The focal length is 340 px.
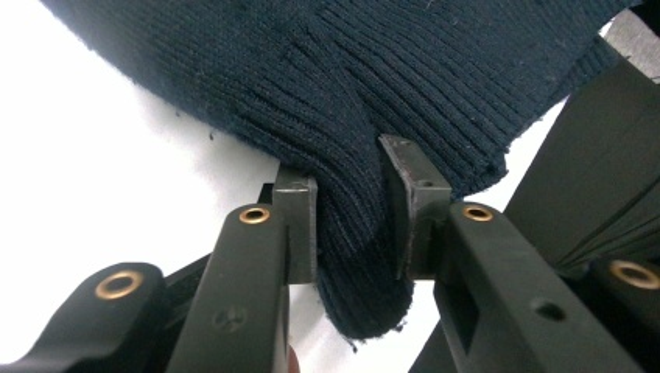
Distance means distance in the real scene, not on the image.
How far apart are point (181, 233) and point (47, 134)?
0.05 metres

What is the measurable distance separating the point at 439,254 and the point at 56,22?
0.13 meters

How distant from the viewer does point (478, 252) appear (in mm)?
65

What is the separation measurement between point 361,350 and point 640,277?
0.07m

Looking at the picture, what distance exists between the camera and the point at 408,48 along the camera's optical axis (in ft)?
0.37

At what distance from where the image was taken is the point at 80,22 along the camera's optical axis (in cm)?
9.9

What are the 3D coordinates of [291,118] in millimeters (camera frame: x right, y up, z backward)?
(-11, 19, -95)

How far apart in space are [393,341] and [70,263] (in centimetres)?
10.0

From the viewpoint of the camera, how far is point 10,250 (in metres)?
0.09

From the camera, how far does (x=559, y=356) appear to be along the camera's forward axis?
45 mm

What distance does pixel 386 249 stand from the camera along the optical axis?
0.09 m

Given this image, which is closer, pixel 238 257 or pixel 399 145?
pixel 238 257

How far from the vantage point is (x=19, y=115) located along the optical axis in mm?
98

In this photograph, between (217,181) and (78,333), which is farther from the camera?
(217,181)

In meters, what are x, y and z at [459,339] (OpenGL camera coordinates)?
(0.026, -0.031, -0.068)

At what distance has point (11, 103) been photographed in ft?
0.32

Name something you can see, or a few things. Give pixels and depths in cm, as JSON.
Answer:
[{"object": "garment", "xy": [389, 80], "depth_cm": 10.8}]

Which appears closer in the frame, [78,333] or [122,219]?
[78,333]
